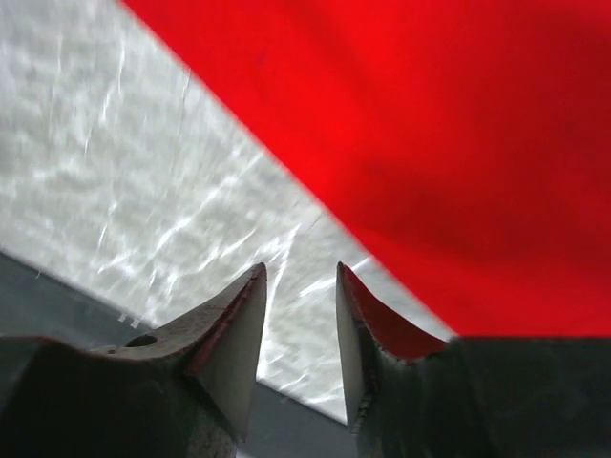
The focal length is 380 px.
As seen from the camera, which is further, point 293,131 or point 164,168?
point 164,168

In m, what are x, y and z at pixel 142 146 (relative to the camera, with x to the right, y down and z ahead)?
(-0.092, -0.043, 0.201)

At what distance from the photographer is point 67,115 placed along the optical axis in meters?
0.203

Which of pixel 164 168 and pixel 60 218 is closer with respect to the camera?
pixel 164 168

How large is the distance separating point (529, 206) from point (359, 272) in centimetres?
9.0

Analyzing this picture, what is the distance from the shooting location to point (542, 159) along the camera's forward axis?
0.496 feet

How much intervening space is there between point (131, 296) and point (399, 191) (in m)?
0.212

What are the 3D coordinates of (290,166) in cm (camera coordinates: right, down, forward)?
(-1.1, -3.0, 18.4)

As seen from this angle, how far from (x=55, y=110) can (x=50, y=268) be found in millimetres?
139

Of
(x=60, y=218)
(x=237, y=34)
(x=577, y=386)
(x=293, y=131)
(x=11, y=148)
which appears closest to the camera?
(x=577, y=386)

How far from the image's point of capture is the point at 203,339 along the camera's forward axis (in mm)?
77

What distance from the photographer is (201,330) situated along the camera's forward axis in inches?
3.23

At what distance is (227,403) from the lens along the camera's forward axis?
8.8 centimetres

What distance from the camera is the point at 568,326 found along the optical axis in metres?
0.189

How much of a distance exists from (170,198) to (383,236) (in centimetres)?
12.2

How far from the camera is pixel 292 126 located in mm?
172

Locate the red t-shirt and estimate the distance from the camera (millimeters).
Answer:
(430, 124), 155 millimeters

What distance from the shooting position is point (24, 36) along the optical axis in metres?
0.184
